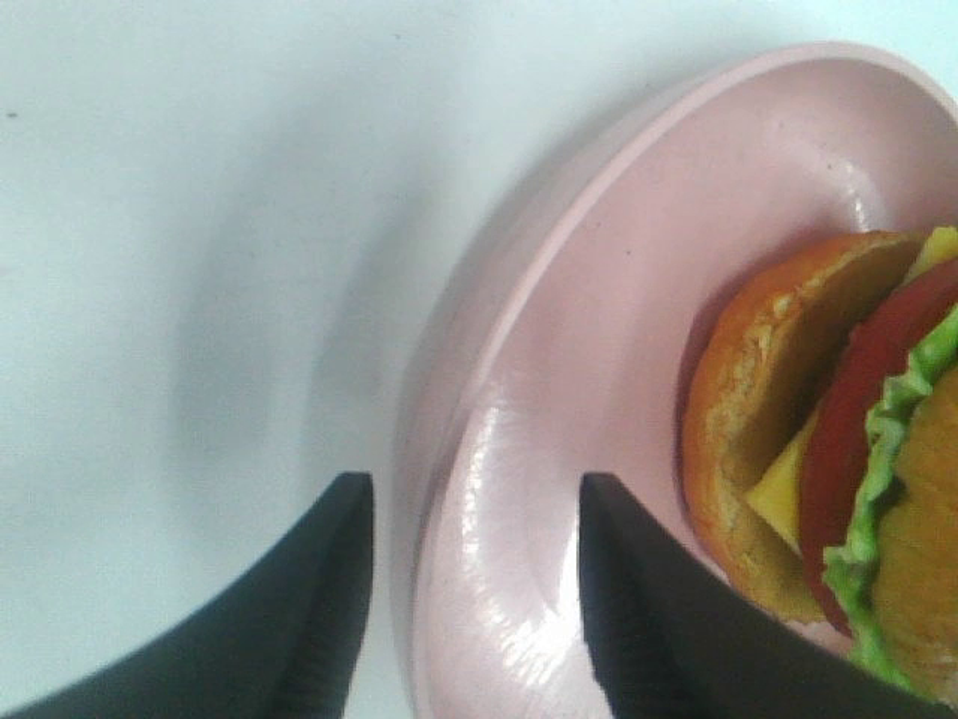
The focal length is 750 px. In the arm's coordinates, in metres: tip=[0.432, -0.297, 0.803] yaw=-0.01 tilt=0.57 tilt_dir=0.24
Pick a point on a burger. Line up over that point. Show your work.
Burger: at (838, 496)
Spot straight below the gripper: (381, 452)
Offset right in the picture ≈ 0.075 m
Offset up in the picture ≈ -0.006 m
Picture right, in the arm's axes = (cos(yaw), sin(yaw)) = (cos(-0.01), sin(-0.01)) = (1.000, -0.010)
Picture up, in the arm's axes = (-sin(yaw), cos(yaw)) = (0.010, 1.000)
Move = offset right × picture right + offset up × picture up = 0.075 × (1.000, -0.010) + (-0.006) × (0.010, 1.000) = (0.075, -0.007) m
Goal = tip + move = (0.432, -0.297) + (0.075, -0.007) = (0.507, -0.304) m
Length of the move = √(0.075² + (-0.007)²) = 0.075 m
Lined up before the move (within 0.02 m)? 0.075 ≥ 0.02, so no
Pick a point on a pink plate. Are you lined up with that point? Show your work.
Pink plate: at (599, 300)
Spot straight below the gripper: (381, 452)
Offset right in the picture ≈ 0.052 m
Offset up in the picture ≈ 0.028 m
Picture right, in the arm's axes = (cos(yaw), sin(yaw)) = (cos(-0.01), sin(-0.01)) = (1.000, -0.010)
Picture up, in the arm's axes = (-sin(yaw), cos(yaw)) = (0.010, 1.000)
Move = offset right × picture right + offset up × picture up = 0.052 × (1.000, -0.010) + 0.028 × (0.010, 1.000) = (0.052, 0.027) m
Goal = tip + move = (0.432, -0.297) + (0.052, 0.027) = (0.484, -0.270) m
Length of the move = √(0.052² + 0.027²) = 0.059 m
Lined up (within 0.02 m)? 0.059 ≥ 0.02, so no
